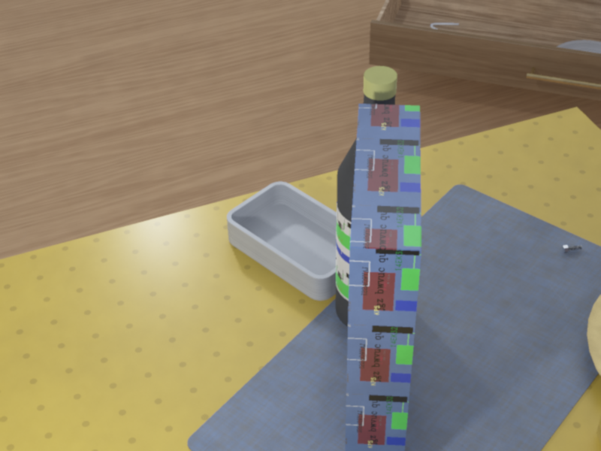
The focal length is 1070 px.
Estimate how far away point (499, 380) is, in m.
1.09
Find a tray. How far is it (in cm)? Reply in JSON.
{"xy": [288, 237], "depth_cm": 124.6}
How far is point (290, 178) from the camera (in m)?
2.32
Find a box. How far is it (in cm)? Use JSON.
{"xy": [383, 276], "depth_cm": 81.7}
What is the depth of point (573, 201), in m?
1.29
